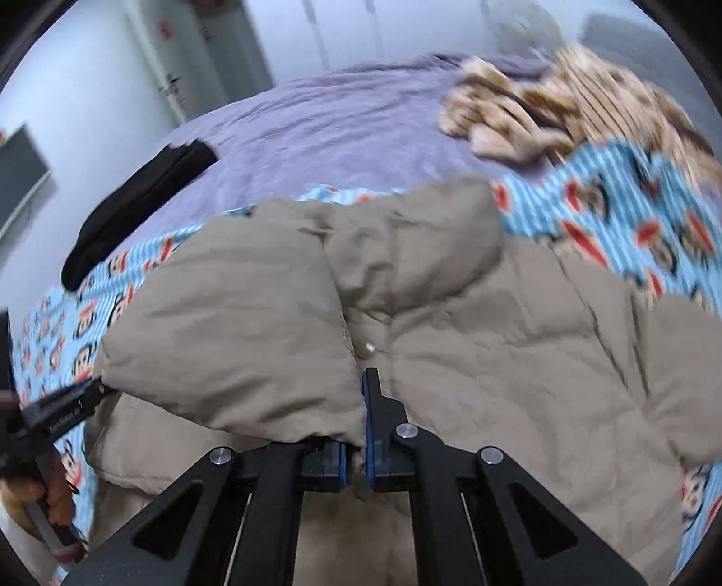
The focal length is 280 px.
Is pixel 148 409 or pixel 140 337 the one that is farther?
pixel 148 409

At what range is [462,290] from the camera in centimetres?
18.5

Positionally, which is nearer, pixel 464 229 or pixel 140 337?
pixel 140 337

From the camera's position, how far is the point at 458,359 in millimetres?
172

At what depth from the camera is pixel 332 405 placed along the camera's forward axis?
0.282 ft

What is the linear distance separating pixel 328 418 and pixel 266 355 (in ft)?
0.09

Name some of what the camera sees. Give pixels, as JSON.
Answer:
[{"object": "metal snap", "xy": [369, 348]}]

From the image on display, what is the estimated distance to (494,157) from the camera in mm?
333

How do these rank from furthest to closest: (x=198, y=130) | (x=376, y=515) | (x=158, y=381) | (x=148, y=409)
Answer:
(x=198, y=130), (x=148, y=409), (x=376, y=515), (x=158, y=381)

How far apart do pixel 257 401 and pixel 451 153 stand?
0.44m

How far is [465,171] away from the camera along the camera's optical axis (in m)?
0.34

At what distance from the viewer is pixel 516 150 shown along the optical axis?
309 millimetres

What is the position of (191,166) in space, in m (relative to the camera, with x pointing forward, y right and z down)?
(0.473, -0.359, -0.310)

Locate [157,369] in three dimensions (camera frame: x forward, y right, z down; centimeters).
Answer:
(7.1, -6.3, 2.0)

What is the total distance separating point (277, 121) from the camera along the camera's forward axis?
1.846 feet

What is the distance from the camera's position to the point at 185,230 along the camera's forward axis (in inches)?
12.15

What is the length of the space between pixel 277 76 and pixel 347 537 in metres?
2.26

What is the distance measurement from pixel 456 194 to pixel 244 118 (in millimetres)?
843
